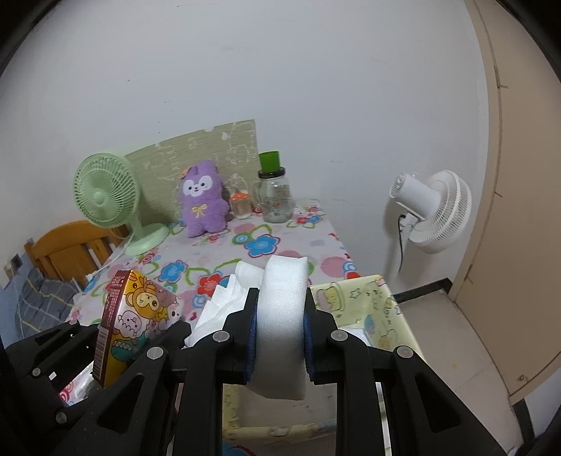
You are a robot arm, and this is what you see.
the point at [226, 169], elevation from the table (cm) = 14
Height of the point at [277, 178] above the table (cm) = 12
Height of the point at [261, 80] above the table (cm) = 40
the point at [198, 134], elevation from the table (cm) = 27
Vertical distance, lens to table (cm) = 27
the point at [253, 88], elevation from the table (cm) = 38
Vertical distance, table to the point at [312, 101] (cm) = 31
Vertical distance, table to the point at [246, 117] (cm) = 29
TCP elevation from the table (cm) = 17
